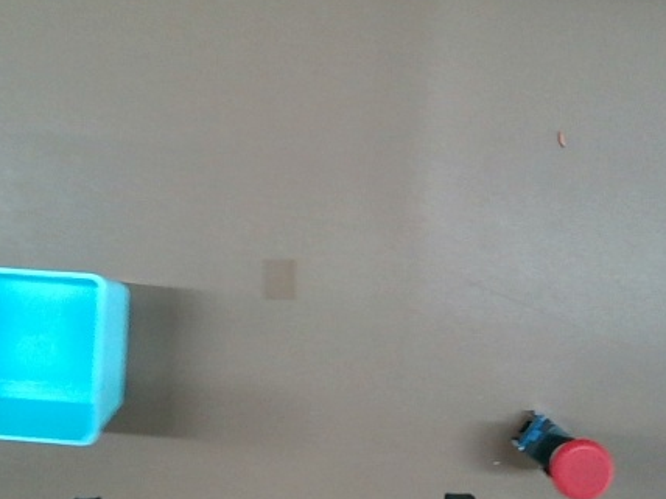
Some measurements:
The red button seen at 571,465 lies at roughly 363 millimeters from the camera.
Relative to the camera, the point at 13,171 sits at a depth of 435 millimeters.
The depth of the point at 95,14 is 438 millimeters.
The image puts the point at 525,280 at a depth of 444 millimeters.
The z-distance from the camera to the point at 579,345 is 444 millimeters.
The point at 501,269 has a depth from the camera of 444 millimeters.
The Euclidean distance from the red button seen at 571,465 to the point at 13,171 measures 429 millimeters.
